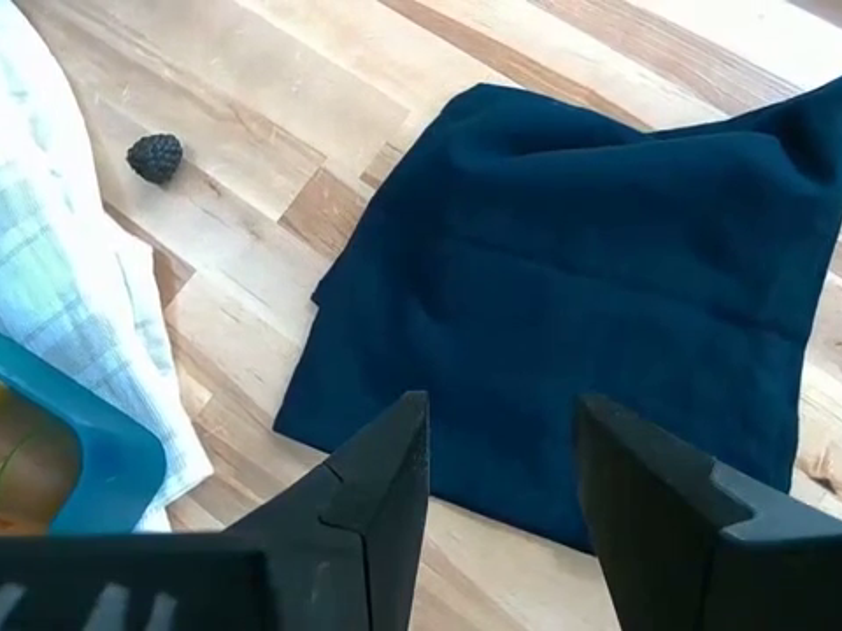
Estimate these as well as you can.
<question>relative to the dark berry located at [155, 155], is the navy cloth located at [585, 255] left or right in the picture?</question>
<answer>Right</answer>
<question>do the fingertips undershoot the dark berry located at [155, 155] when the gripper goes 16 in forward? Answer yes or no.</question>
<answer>No</answer>
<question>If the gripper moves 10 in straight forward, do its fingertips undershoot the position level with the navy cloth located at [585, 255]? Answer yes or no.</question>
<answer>No</answer>
